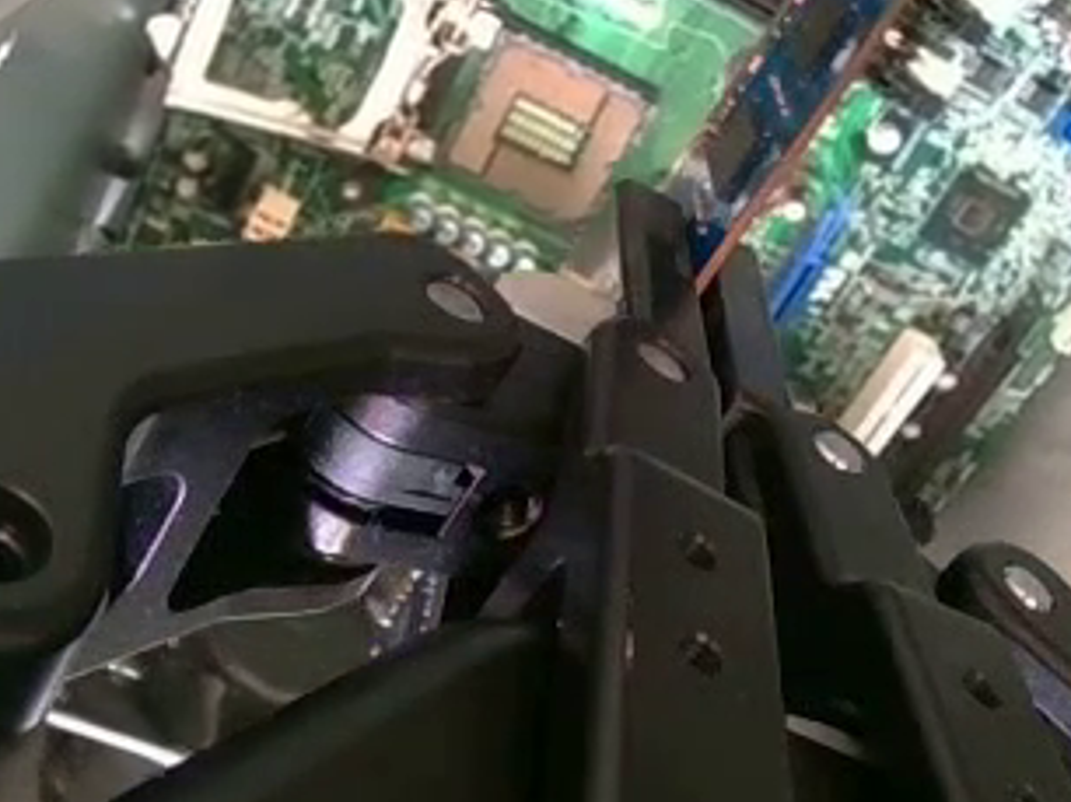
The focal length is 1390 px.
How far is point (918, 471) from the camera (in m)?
0.40
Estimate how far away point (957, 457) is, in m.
0.40
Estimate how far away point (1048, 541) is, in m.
0.36
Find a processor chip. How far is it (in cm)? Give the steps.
Pixel: (547, 134)
Opposite edges: (477, 95), (614, 163)
Size in pixels = sqrt((614 - 477)**2 + (163 - 95)**2) = 153 px
Physical size ~ 3.9 cm
Distance from the camera = focal length * physical size / size in pixels = 1390 * 3.9 / 153 = 35.4 cm
